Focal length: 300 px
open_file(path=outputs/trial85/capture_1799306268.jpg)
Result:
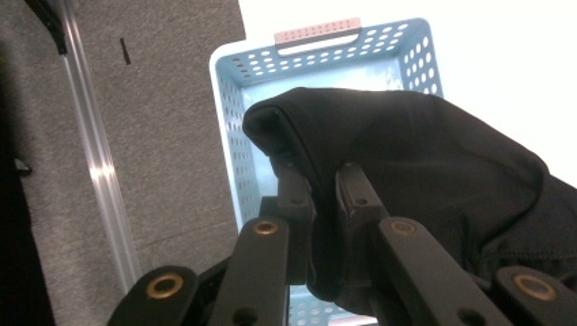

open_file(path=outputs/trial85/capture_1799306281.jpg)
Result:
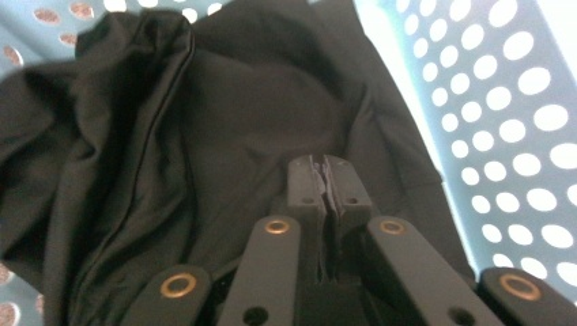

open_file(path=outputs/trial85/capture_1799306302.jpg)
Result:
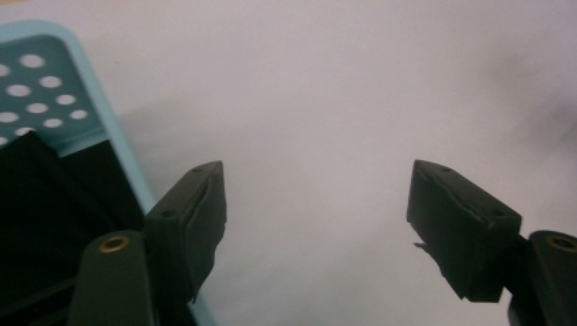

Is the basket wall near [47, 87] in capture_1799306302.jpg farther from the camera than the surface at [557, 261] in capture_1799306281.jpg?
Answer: yes
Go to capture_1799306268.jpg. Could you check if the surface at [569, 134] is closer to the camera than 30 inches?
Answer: yes
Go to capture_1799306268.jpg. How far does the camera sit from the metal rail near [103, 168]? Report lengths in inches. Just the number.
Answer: 40.1
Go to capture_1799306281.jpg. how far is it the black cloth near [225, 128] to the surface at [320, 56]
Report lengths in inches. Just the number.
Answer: 2.4
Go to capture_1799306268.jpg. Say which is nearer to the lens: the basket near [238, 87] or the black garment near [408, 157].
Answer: black garment
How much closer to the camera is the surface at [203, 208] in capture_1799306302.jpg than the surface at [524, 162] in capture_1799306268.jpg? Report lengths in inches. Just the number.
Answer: 4.1
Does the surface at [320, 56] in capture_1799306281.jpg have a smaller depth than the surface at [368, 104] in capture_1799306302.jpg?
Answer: yes
